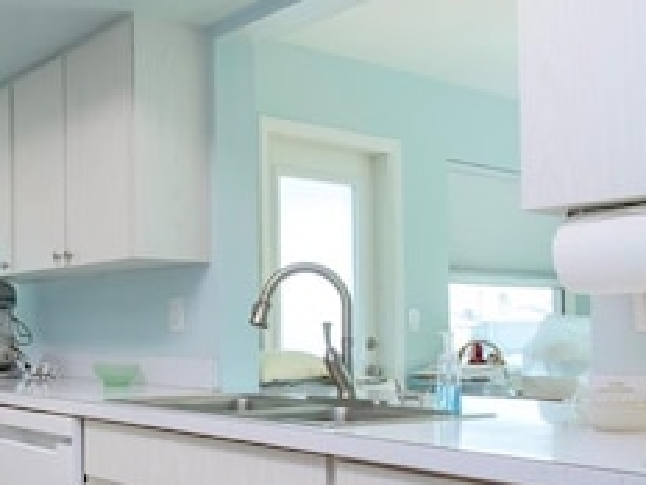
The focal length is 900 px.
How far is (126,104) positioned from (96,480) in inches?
48.2

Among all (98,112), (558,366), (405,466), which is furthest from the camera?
(98,112)

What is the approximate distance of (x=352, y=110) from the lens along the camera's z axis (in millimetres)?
4418

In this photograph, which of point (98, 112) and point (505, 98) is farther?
point (505, 98)

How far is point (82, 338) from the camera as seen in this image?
11.8 feet

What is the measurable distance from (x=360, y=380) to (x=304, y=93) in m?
1.76

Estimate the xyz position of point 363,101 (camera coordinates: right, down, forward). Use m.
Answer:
(0.17, -0.67, 4.48)

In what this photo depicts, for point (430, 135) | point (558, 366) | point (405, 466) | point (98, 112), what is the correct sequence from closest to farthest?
point (405, 466)
point (558, 366)
point (98, 112)
point (430, 135)

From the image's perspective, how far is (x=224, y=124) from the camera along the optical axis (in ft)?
9.99

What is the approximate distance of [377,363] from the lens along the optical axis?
14.3 feet

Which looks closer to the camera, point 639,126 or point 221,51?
point 639,126

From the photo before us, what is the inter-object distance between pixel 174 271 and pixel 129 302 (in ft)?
1.08

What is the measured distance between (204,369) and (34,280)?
1.28m

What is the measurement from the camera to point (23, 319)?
13.0 feet

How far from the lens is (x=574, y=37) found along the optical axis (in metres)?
1.65

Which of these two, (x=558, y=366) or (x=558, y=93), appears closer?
(x=558, y=93)

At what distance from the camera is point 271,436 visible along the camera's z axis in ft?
5.76

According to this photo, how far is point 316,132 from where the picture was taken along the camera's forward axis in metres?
4.21

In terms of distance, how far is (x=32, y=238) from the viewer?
10.9ft

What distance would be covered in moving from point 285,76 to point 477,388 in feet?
5.80

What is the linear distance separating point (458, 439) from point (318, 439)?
0.26 meters

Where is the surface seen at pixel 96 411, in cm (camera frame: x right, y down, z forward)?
(-59, 44, 227)

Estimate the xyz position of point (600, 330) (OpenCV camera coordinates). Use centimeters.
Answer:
(55, 18, 193)
